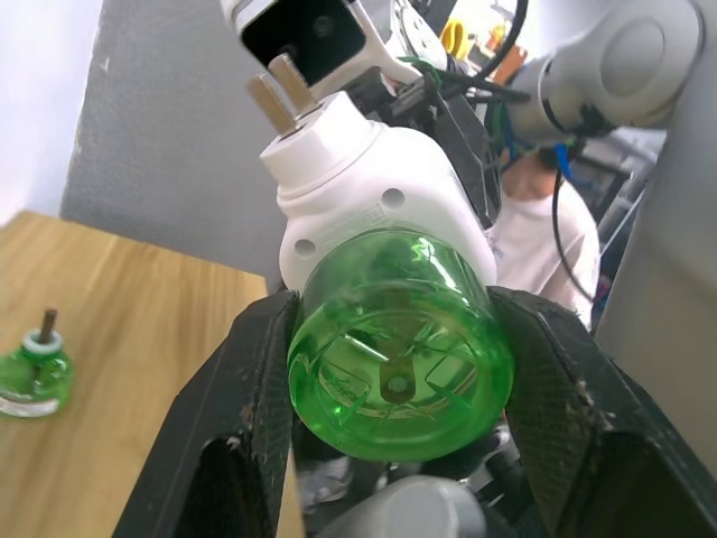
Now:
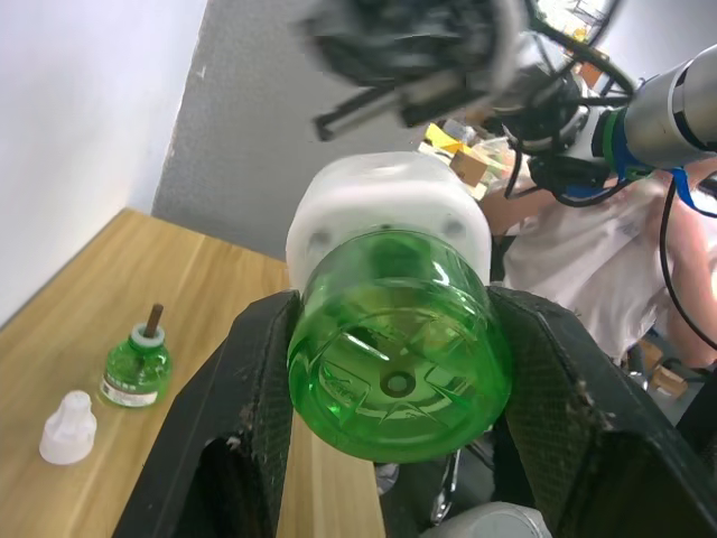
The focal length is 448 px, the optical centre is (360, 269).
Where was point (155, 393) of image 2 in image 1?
[55, 402]
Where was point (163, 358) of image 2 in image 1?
[63, 364]
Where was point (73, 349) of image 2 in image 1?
out of view
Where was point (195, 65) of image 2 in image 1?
[97, 57]
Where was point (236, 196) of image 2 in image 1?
[153, 194]
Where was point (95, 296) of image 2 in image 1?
out of view
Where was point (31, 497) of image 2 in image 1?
out of view
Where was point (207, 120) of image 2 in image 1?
[116, 115]
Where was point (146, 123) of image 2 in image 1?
[42, 119]
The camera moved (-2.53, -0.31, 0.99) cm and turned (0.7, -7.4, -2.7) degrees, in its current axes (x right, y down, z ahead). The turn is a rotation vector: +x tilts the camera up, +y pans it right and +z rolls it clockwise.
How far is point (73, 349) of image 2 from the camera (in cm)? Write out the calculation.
Match in image 1: out of view, so can't triangulate
Estimated depth ≈ 31.7 cm
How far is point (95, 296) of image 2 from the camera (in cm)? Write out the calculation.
Match in image 1: out of view, so can't triangulate
Estimated depth ≈ 37.1 cm
